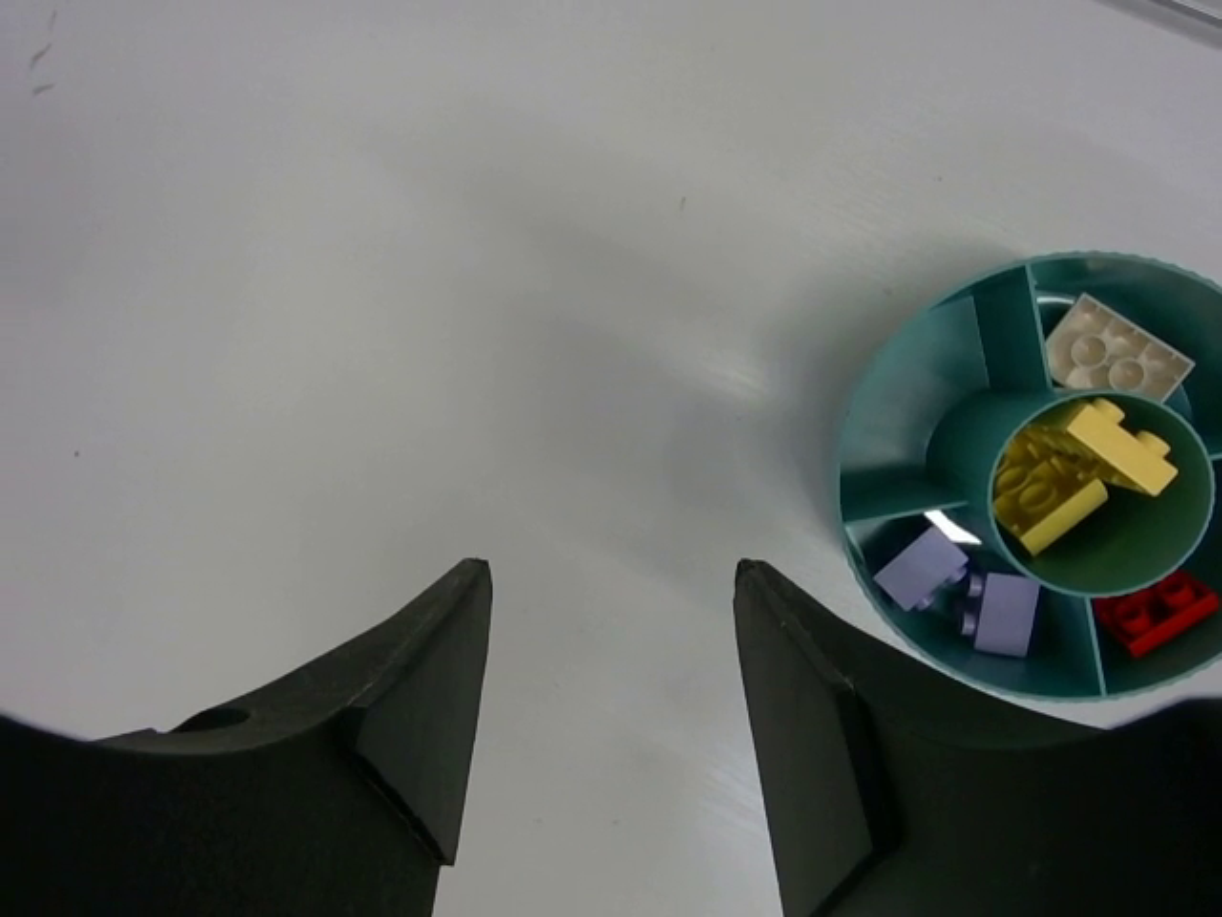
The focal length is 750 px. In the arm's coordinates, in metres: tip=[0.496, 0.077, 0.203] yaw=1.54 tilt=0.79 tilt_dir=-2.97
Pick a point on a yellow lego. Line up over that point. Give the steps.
Yellow lego: pixel (1131, 459)
Going straight down, the gripper lands at: (705, 475)
Gap right in the image ≈ 0.138 m
Gap up in the image ≈ 0.017 m
Image right, in the arm's axes = (cos(yaw), sin(yaw)) = (cos(1.54), sin(1.54)) = (0.031, 1.000)
Image up, in the arm's axes = (-sin(yaw), cos(yaw)) = (-1.000, 0.031)
Move = gap right * image right + gap up * image up = 0.138 * (0.031, 1.000) + 0.017 * (-1.000, 0.031) = (-0.013, 0.139) m
Target = tip + move = (0.496, 0.077) + (-0.013, 0.139) = (0.483, 0.216) m
Length of the move = sqrt((-0.013)^2 + 0.139^2) = 0.140 m
Lined up already (within 0.02 m)? 0.140 >= 0.02, so no
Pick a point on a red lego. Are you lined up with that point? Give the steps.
Red lego: pixel (1142, 619)
Going straight down, the gripper lands at: (705, 475)
Gap right in the image ≈ 0.158 m
Gap up in the image ≈ -0.040 m
Image right, in the arm's axes = (cos(yaw), sin(yaw)) = (cos(1.54), sin(1.54)) = (0.031, 1.000)
Image up, in the arm's axes = (-sin(yaw), cos(yaw)) = (-1.000, 0.031)
Move = gap right * image right + gap up * image up = 0.158 * (0.031, 1.000) + (-0.040) * (-1.000, 0.031) = (0.045, 0.157) m
Target = tip + move = (0.496, 0.077) + (0.045, 0.157) = (0.541, 0.234) m
Length of the move = sqrt(0.045^2 + 0.157^2) = 0.163 m
Lined up (within 0.02 m)? 0.163 >= 0.02, so no
